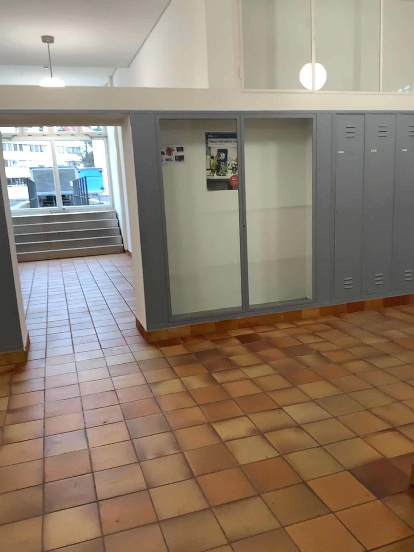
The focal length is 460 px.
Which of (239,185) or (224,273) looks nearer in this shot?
(239,185)

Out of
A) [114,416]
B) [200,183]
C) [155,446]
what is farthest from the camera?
[200,183]

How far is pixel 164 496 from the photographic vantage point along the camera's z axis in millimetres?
2262

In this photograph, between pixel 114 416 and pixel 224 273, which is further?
pixel 224 273

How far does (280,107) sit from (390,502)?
11.9ft

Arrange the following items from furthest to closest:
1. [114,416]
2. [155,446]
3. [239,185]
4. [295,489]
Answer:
[239,185] > [114,416] > [155,446] > [295,489]

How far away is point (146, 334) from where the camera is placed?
182 inches

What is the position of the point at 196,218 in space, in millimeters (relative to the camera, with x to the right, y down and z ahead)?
(-106, -559, 4910)

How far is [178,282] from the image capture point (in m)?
4.94

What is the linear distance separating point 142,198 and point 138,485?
267 centimetres

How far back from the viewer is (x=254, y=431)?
280cm

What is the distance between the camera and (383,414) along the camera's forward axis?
292cm

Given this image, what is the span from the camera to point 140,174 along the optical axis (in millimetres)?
4273

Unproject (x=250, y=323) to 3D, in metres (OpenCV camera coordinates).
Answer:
(0.46, 0.57, 4.84)

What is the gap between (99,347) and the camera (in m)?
4.39

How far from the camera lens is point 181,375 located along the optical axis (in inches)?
145

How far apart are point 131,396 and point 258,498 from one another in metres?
1.39

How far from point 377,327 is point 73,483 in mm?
3275

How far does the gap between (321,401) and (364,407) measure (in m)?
0.28

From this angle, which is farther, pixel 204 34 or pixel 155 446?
pixel 204 34

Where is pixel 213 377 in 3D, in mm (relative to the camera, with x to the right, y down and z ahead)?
(58, 850, 3625)

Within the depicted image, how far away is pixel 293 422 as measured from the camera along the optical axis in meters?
2.87

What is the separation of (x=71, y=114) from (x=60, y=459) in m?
2.86
